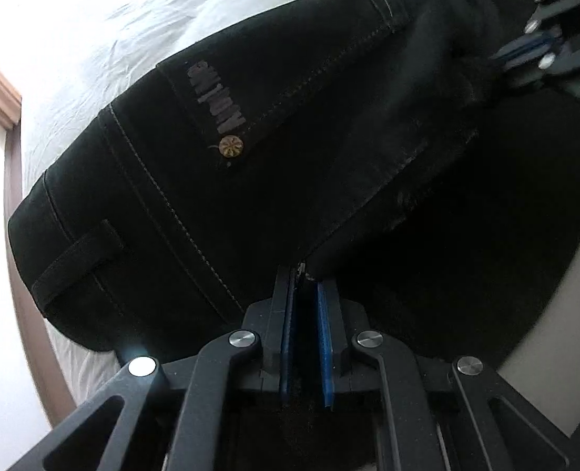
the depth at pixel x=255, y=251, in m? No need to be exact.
0.12
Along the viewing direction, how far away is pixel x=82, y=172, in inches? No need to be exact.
4
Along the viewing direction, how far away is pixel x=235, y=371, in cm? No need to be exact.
8
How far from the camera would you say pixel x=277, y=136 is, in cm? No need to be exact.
12
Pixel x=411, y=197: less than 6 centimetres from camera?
No.
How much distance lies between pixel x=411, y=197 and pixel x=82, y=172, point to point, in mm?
135
